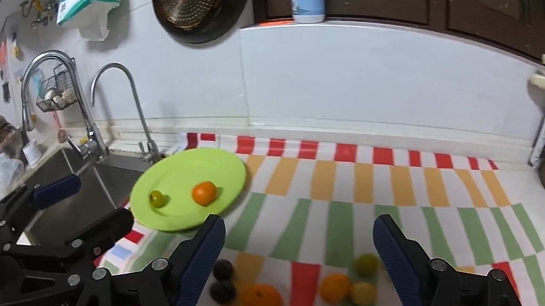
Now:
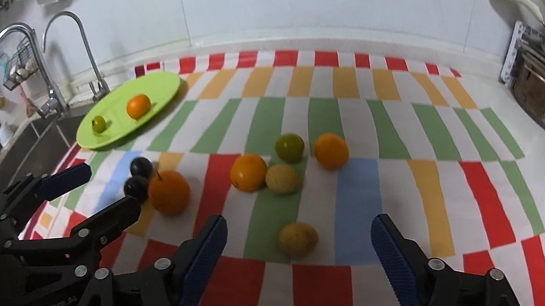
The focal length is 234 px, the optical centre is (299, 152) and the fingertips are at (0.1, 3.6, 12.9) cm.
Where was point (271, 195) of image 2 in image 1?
out of view
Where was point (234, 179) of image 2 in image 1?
[325, 294]
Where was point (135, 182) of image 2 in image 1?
[222, 286]
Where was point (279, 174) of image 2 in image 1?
[363, 292]
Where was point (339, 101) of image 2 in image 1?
[399, 209]
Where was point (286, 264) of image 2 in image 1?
out of view
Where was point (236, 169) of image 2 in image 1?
[324, 285]
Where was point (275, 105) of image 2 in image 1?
[344, 212]
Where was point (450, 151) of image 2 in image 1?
[485, 255]
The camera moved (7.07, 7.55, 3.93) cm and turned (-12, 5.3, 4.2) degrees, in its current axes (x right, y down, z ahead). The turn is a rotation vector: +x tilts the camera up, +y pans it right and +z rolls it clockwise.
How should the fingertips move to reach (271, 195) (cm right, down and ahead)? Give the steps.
Same point in image 1: out of view, so can't triangulate
Depth ~ 20.2 cm
Right of the camera = (x - centre x) * depth / focal length = (271 - 299) * 20.2 / 234 = -2.4 cm
Down from the camera = (y - centre y) * depth / focal length = (195 - 152) * 20.2 / 234 = 3.7 cm
From the fingertips = (right, down, depth) - fingertips = (-2.4, 3.7, 20.2) - (0.1, 3.6, 12.9) = (-2.5, 0.1, 7.3) cm
Would the fingertips close on that exact spot? no
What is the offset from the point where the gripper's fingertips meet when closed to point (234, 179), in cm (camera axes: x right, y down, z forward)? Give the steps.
Same point in image 1: (325, 294)
Lens distortion: too large to triangulate
Depth ~ 19.5 cm
Right of the camera = (x - centre x) * depth / focal length = (234 - 299) * 19.5 / 234 = -5.4 cm
Down from the camera = (y - centre y) * depth / focal length = (179 - 152) * 19.5 / 234 = 2.2 cm
From the fingertips = (right, down, depth) - fingertips = (-5.4, 2.2, 19.5) - (0.1, 3.6, 12.9) = (-5.5, -1.4, 6.6) cm
Would the fingertips close on that exact spot? no
